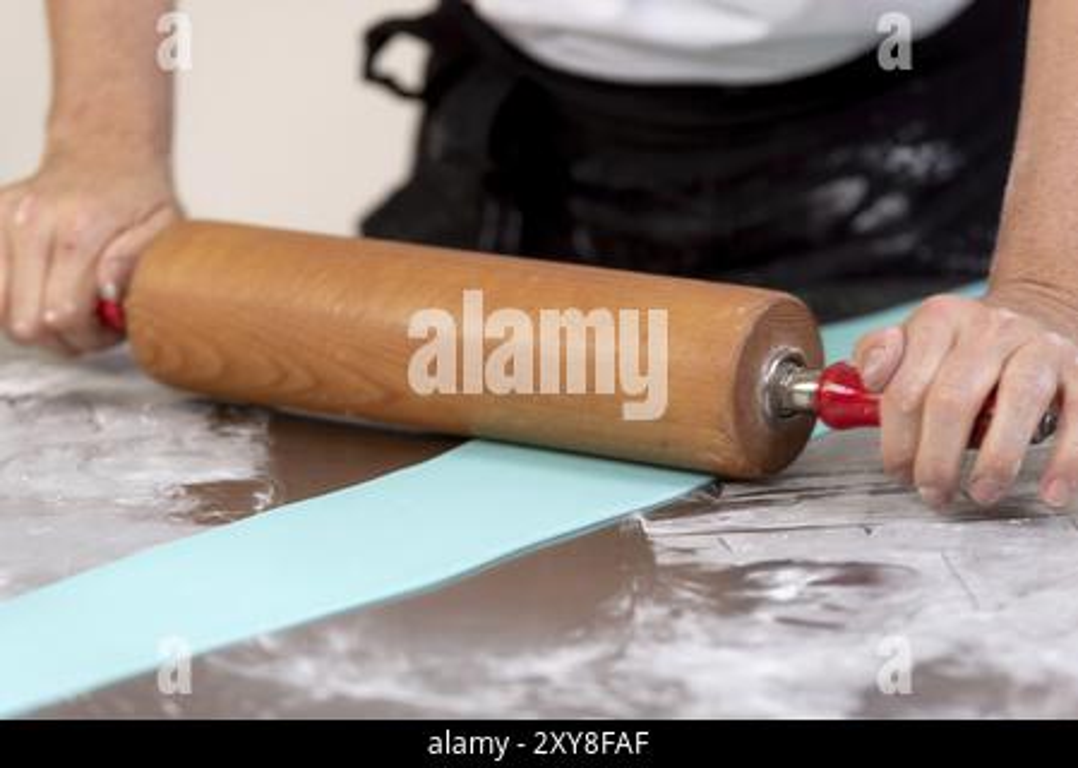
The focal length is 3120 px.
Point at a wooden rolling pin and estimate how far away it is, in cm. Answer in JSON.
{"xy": [373, 346], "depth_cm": 129.1}
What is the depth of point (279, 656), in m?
1.05
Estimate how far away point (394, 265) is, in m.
1.31
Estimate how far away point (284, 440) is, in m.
1.32
